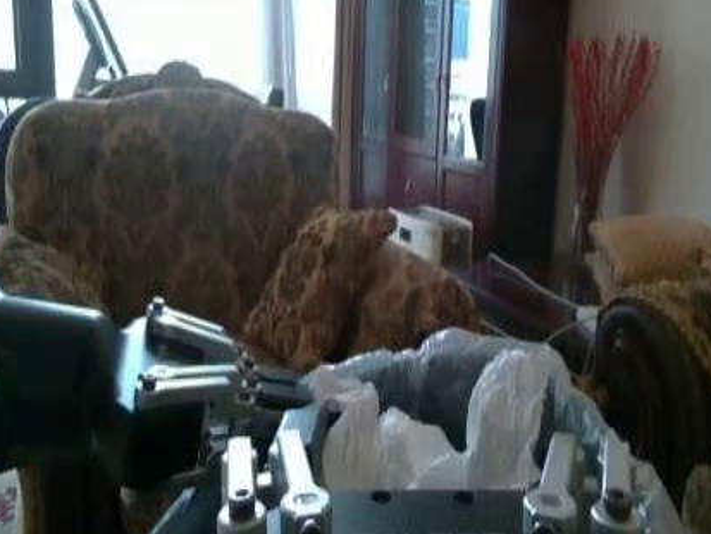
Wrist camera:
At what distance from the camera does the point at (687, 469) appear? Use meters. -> 1.332 m.
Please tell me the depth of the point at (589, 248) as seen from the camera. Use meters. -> 2.437 m.
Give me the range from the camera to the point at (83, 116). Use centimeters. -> 162.3 cm.
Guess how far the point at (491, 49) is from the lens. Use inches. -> 103.5 in.
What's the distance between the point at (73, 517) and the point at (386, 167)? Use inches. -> 106.6 in.
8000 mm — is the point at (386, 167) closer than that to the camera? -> Yes.
